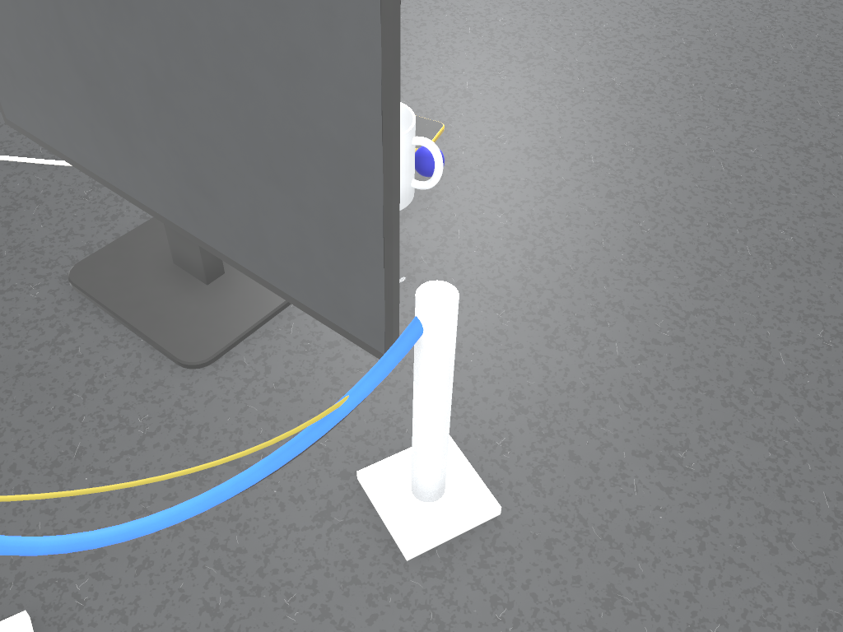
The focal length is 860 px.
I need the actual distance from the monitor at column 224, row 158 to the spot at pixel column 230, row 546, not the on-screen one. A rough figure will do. About 326 millimeters
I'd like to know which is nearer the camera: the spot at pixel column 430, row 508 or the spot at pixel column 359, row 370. The spot at pixel column 430, row 508
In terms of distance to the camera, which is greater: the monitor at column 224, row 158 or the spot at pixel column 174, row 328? The spot at pixel column 174, row 328
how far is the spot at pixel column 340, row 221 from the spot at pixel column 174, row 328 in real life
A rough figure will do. About 286 millimeters
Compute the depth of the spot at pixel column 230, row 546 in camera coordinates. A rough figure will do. About 713 millimeters
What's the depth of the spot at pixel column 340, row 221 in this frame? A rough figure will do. About 675 millimeters
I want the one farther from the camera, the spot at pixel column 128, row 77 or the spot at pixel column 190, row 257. The spot at pixel column 190, row 257
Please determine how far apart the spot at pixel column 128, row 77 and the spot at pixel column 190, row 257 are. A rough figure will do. About 210 millimeters
